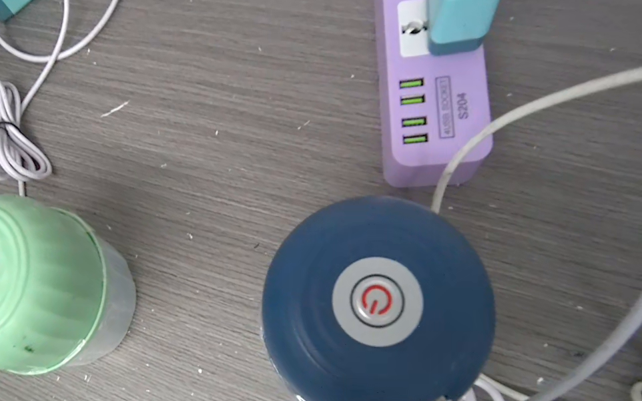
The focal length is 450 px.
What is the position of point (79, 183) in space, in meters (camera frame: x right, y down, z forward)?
(-0.179, -0.014, 0.306)

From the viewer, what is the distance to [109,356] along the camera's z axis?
26.7cm

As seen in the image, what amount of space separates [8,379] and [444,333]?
28.7cm

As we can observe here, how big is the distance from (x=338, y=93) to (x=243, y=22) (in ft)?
0.29

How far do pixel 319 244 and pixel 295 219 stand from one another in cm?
11.8

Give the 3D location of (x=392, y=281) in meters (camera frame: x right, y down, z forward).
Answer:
(0.023, 0.028, 0.169)

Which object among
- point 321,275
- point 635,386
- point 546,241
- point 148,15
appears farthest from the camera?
point 148,15

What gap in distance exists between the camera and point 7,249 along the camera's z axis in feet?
0.57

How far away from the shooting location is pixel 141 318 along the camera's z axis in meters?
0.28

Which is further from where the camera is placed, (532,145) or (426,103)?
(532,145)

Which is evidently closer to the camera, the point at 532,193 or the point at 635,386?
the point at 635,386

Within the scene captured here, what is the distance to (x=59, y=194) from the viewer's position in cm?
30.4

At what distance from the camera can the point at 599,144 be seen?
0.990ft

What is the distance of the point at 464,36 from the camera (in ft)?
0.89

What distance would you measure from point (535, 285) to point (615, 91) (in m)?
0.11

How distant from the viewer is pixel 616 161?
29.9 centimetres

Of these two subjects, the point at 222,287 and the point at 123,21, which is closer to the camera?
the point at 222,287

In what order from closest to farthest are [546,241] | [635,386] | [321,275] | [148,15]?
[321,275] < [635,386] < [546,241] < [148,15]

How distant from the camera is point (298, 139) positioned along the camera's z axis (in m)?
0.31

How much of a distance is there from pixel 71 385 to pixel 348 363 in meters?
0.21

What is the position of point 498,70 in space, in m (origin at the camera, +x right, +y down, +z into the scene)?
(0.097, -0.069, 0.318)

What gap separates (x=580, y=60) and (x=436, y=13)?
103 mm

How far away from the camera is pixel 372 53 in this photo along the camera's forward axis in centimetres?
32.5
